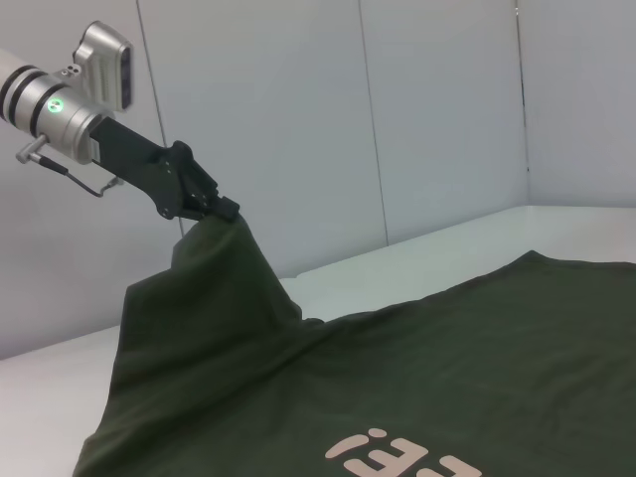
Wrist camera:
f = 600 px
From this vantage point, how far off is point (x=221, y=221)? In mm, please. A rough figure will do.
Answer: 580
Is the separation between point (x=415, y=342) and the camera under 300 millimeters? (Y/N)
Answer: N
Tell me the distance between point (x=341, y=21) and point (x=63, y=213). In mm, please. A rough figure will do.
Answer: 554
